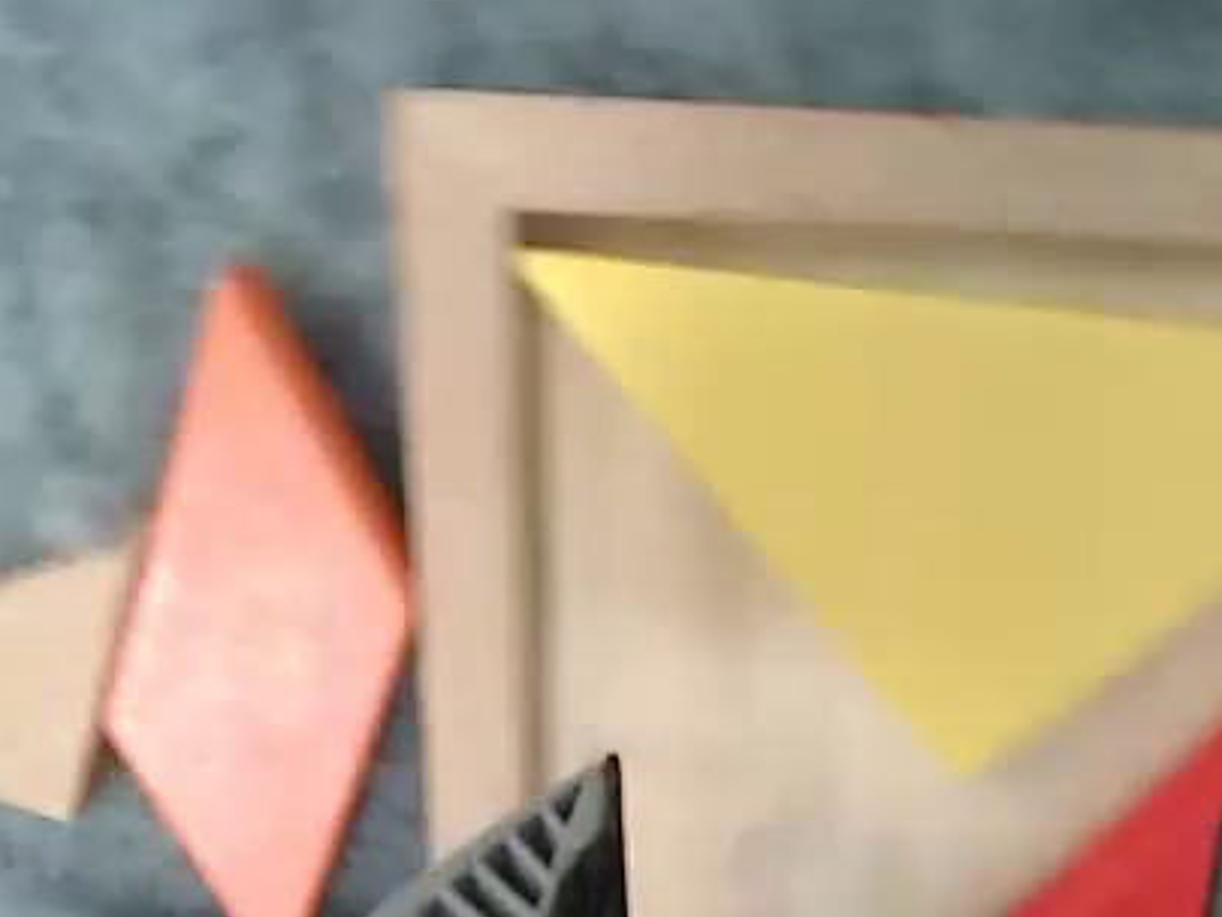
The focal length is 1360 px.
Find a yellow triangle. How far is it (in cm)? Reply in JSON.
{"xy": [1009, 478], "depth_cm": 13.7}
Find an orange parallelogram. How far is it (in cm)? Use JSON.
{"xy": [254, 613], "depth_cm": 13.5}
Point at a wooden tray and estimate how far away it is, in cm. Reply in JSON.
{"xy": [1009, 161], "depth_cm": 12.6}
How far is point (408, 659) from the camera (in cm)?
14.6
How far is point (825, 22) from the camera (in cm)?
12.9
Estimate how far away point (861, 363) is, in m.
0.133
